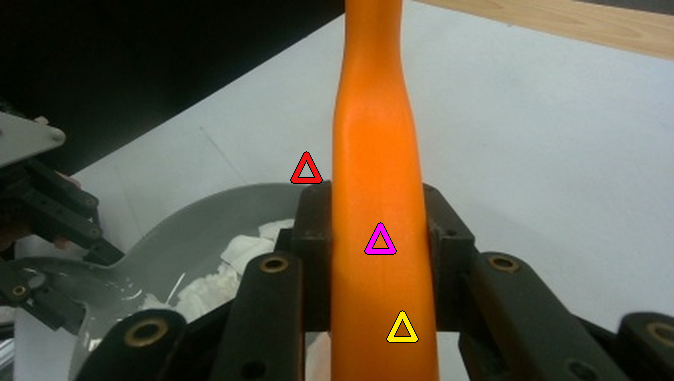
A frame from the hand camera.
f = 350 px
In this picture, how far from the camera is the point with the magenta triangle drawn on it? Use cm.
8.1
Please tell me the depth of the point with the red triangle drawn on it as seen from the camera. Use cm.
28.1
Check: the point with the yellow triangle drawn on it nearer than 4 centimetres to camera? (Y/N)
N.
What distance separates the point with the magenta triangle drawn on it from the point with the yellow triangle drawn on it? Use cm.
1.9
